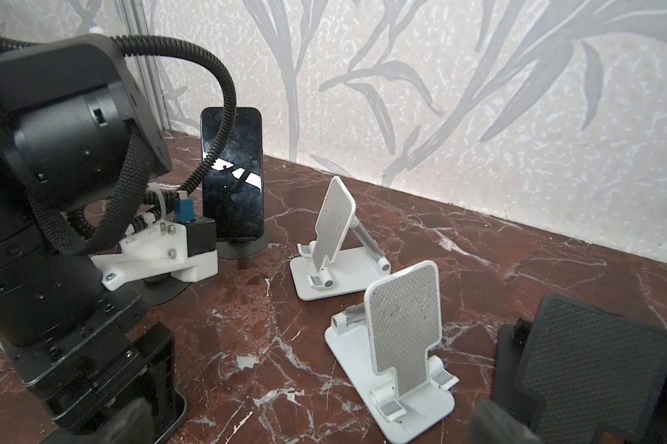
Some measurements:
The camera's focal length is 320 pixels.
> teleop check: sideways distance from claw to the black round-based phone stand at (245, 248)?
[A] left 0.087 m
[B] right 0.087 m
A
> By how much should the gripper move forward to bring its tips level with the black round-based phone stand at (245, 248)?
[A] 0.305 m
[B] 0.205 m
[C] 0.138 m
A
